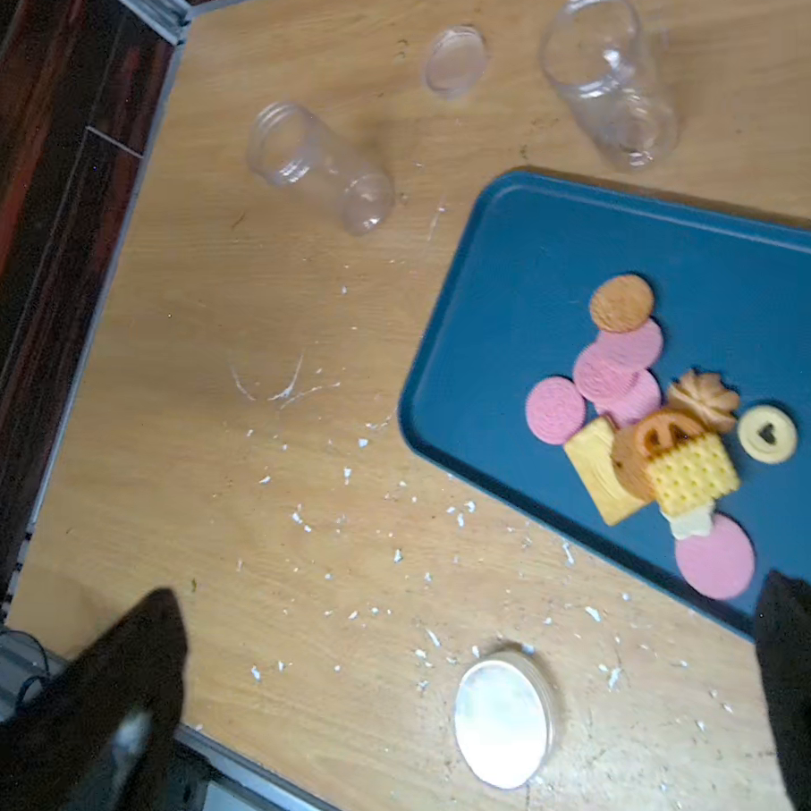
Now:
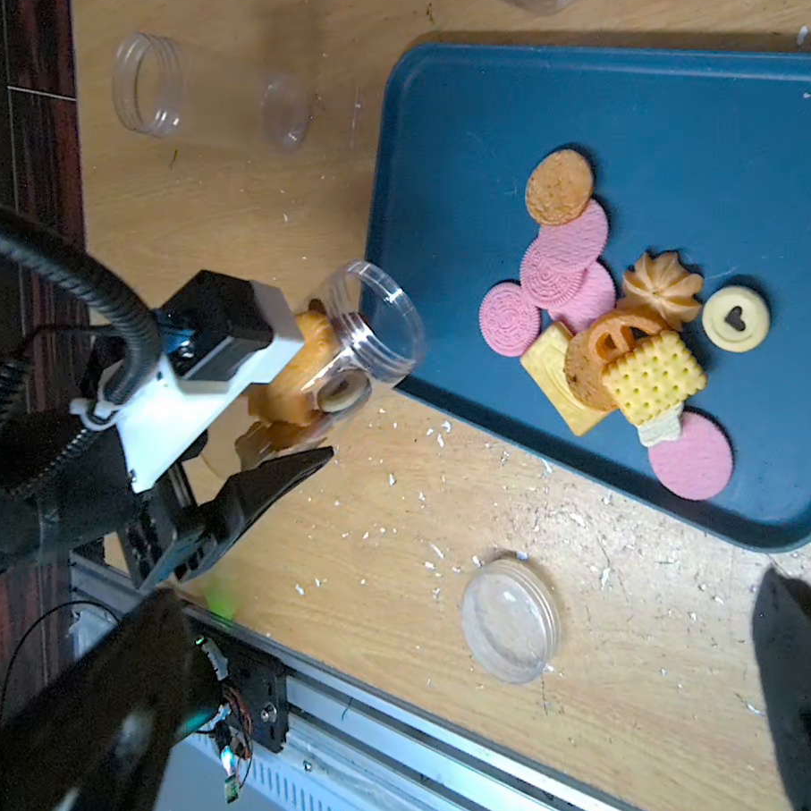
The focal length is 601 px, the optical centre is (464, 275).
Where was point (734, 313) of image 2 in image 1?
[767, 428]
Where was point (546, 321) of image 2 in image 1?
[593, 415]
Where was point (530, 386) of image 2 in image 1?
[569, 473]
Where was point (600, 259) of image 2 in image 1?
[650, 369]
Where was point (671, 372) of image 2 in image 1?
[710, 470]
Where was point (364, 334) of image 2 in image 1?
moved
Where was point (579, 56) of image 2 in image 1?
[652, 208]
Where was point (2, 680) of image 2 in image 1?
out of view
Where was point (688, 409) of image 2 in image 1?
[718, 511]
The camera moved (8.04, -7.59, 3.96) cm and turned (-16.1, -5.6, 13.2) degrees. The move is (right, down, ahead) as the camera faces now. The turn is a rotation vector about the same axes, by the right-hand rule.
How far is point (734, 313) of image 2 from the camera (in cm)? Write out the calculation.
Match in image 1: (767, 428)
Lens distortion: small, but non-square pixels can throw off triangulation
Depth ~ 29.6 cm
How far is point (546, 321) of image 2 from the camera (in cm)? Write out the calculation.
Match in image 1: (593, 415)
Lens distortion: small, but non-square pixels can throw off triangulation
Depth ~ 36.2 cm
